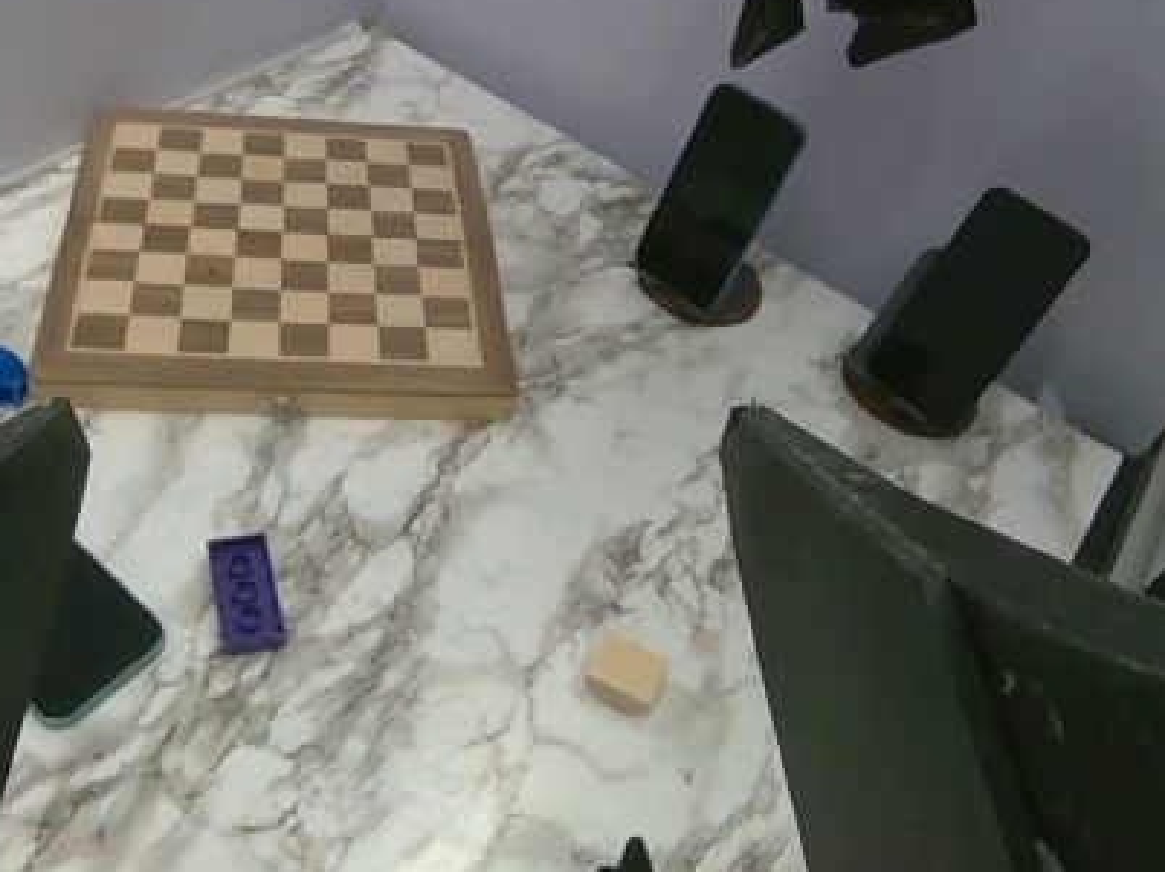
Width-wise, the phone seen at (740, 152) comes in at seven centimetres.
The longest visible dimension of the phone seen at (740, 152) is fifteen centimetres.
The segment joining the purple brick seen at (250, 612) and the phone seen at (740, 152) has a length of forty-two centimetres.
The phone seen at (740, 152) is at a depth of seventy-four centimetres.
